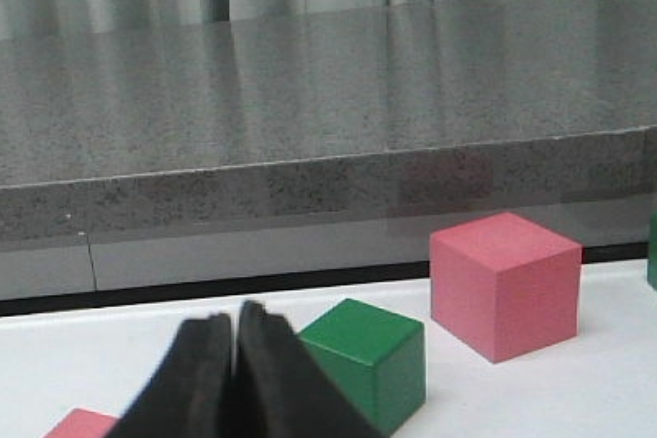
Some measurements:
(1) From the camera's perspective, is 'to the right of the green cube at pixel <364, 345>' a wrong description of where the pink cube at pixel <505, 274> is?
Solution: no
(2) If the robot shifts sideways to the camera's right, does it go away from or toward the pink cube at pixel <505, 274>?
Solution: toward
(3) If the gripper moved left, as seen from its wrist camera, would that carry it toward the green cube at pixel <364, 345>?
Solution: no
